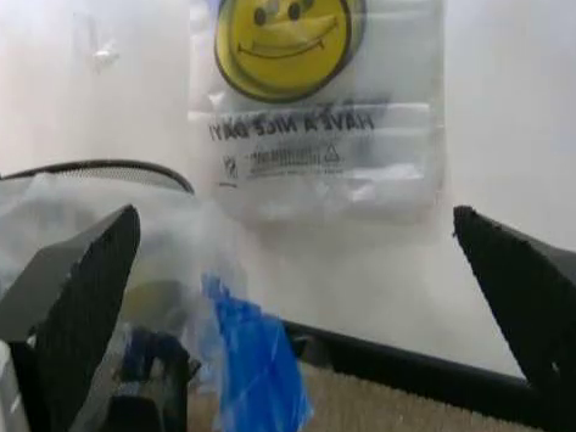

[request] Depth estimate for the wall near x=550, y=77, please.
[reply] 40.6 cm
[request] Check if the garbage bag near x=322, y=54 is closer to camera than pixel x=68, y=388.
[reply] No
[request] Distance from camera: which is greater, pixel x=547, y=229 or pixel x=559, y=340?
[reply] Pixel x=547, y=229
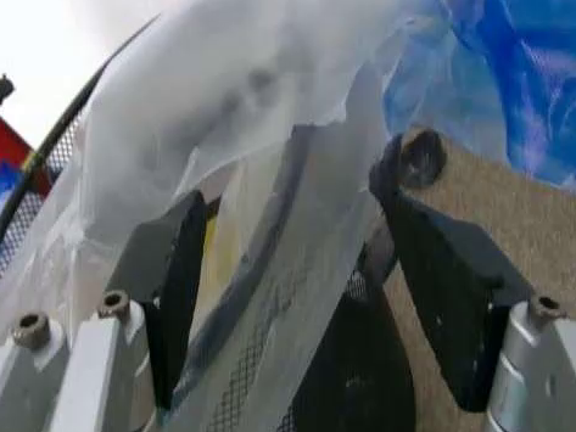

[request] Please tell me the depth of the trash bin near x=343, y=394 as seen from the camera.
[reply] 37.3 cm
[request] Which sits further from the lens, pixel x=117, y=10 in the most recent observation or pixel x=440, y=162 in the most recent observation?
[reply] Pixel x=117, y=10 in the most recent observation
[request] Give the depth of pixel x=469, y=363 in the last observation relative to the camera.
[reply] 9.6 cm
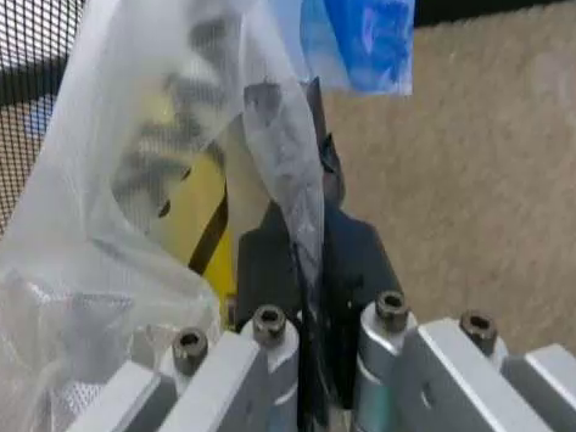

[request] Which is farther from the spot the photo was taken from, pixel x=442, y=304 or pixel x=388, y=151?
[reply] Pixel x=388, y=151
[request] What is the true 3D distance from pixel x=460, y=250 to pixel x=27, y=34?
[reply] 58.1 cm
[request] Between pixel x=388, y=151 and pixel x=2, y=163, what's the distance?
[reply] 53.9 cm
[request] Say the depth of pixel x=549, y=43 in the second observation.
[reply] 19.6 cm
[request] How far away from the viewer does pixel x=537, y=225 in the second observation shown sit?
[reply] 36.4 cm
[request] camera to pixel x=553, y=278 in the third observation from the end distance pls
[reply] 9.8 cm
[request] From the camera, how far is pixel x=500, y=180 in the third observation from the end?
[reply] 45.0 cm
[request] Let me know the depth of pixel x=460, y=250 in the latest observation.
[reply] 37.1 cm
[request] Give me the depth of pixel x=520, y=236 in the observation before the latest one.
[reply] 36.7 cm
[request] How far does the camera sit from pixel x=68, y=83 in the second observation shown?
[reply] 65.4 cm
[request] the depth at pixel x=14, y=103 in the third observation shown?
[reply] 58.7 cm
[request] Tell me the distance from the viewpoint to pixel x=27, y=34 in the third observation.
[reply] 51.7 cm
